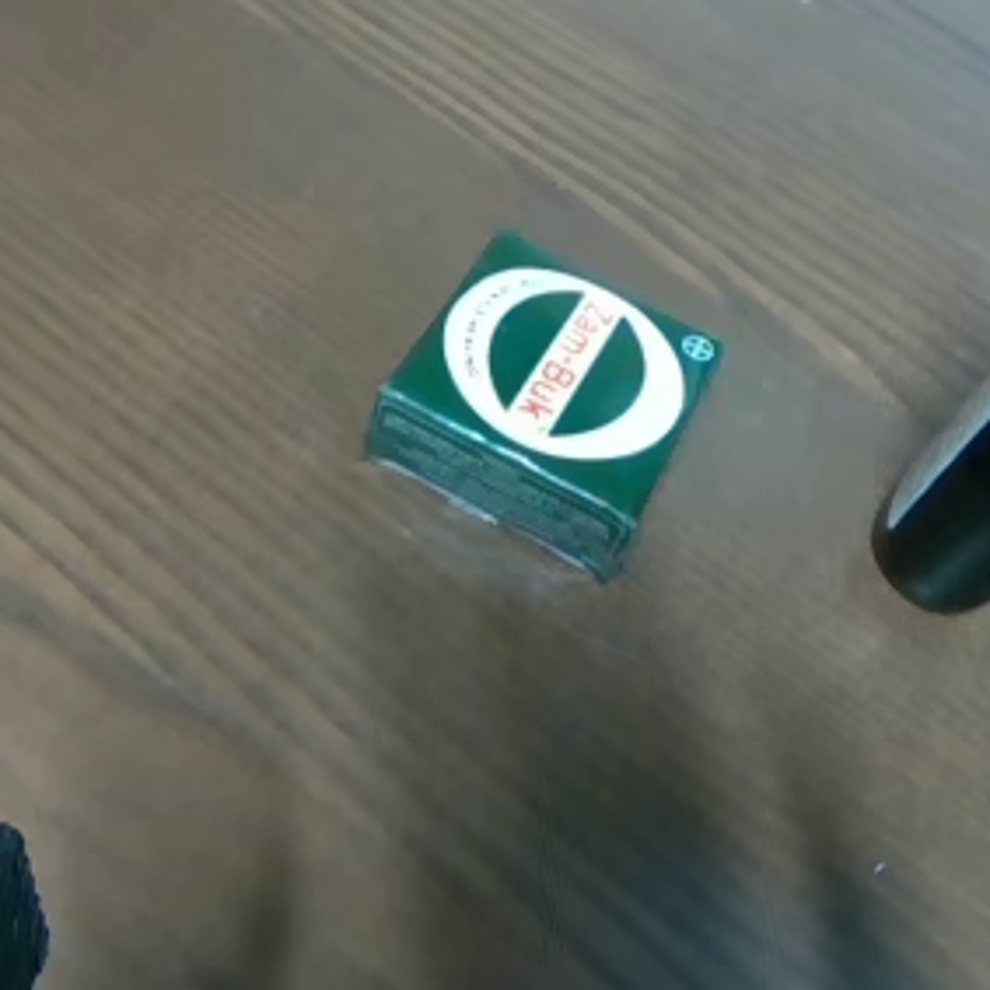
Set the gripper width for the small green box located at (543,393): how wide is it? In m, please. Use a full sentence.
From the image, the width of the small green box located at (543,393) is estimated at 0.060 m.

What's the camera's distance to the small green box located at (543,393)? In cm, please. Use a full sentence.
The camera is separated from the small green box located at (543,393) by 25.0 cm.

